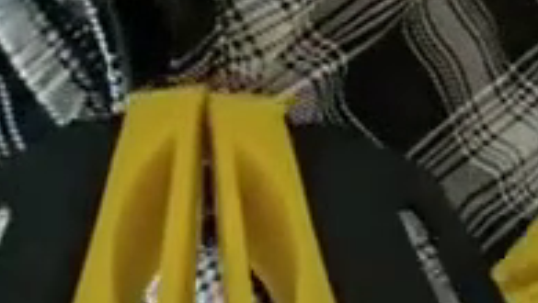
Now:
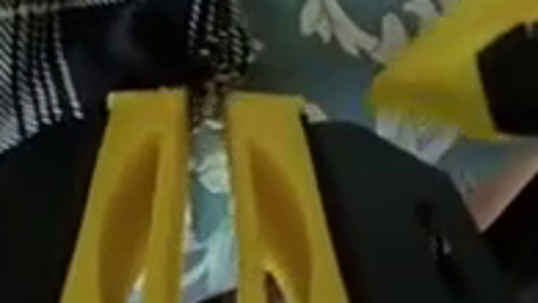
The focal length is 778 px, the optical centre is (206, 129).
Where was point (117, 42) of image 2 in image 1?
out of view
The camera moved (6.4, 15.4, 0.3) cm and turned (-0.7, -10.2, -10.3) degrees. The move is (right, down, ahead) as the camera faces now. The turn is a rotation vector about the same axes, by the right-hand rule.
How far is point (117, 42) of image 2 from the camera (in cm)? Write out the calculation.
In image 1: out of view, so can't triangulate
Depth: about 19.7 cm
